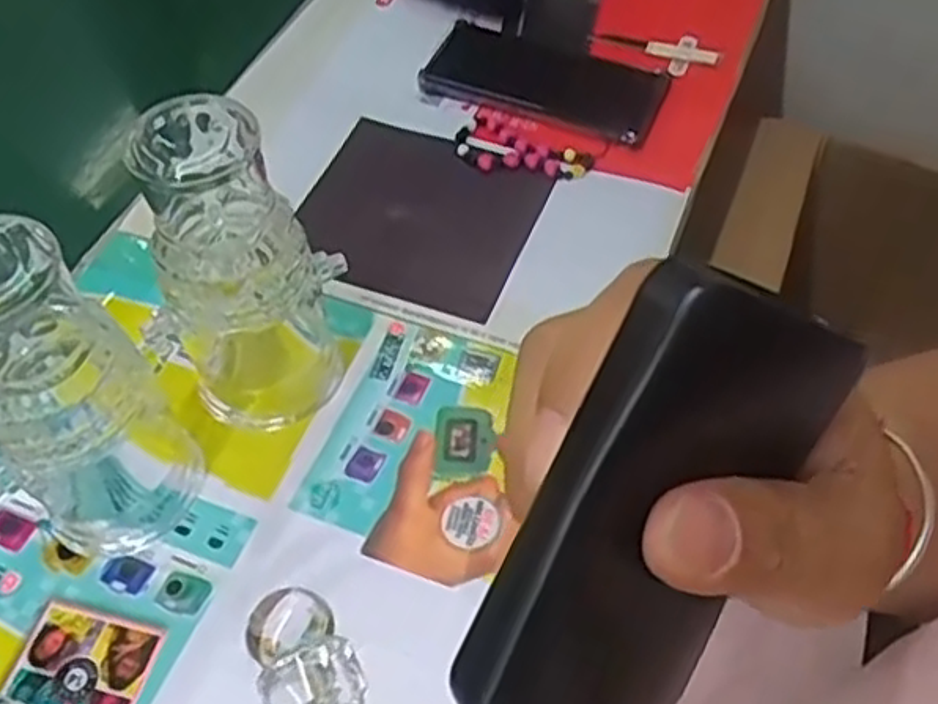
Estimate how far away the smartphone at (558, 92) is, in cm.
64.8
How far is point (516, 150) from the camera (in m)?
0.60
